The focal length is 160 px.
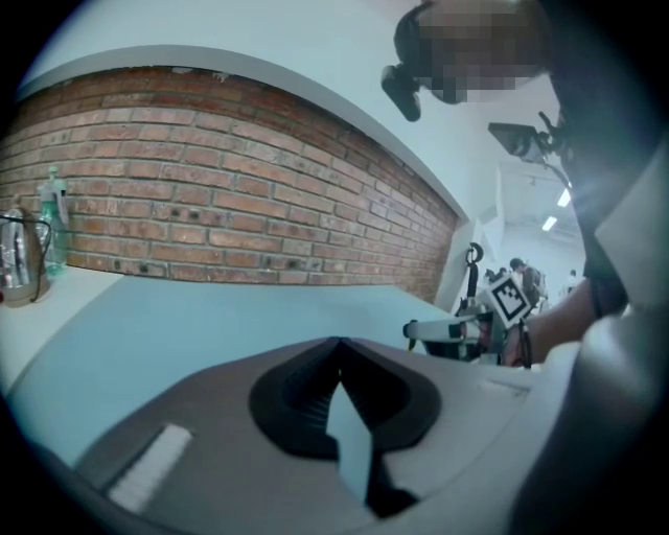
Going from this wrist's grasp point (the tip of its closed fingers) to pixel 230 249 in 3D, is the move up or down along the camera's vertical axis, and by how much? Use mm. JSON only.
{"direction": "up", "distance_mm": 93}

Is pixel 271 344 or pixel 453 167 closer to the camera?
pixel 271 344

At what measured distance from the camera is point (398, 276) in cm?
94.5

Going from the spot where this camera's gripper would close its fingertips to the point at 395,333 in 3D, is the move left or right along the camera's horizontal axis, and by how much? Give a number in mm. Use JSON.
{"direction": "right", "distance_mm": 168}

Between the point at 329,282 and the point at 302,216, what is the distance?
29.4cm

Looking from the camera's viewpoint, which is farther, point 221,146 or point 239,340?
point 221,146

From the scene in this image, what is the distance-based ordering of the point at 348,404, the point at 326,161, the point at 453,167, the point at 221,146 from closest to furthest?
the point at 348,404 < the point at 221,146 < the point at 326,161 < the point at 453,167

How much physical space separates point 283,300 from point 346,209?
0.417m

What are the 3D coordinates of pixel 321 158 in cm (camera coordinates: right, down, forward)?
(-5.2, -37.0, 50.5)

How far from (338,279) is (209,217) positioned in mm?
527

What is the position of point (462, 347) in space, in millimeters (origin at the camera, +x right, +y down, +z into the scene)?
(207, 140, 200)

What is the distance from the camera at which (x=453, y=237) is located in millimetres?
1331

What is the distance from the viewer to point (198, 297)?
0.342m

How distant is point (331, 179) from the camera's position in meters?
0.550

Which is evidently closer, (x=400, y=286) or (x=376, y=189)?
(x=376, y=189)

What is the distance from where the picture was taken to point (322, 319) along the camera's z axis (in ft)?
1.414

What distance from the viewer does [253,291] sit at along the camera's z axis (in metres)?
0.466

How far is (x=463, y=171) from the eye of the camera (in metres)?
0.882

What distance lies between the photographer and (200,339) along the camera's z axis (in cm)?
23.4

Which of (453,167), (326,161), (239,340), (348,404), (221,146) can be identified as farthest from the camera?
(453,167)

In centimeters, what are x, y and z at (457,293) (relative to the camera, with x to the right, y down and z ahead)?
(113.3, 29.0, 125.9)

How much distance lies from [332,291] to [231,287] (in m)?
0.368

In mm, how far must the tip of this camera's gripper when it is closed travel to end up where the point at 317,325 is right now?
314

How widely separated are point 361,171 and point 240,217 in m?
0.494

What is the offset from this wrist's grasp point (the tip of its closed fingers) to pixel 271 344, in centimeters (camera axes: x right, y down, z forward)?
(-14.2, 11.7, 18.4)

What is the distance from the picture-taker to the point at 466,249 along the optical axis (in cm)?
122.1

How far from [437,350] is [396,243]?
2.284 ft
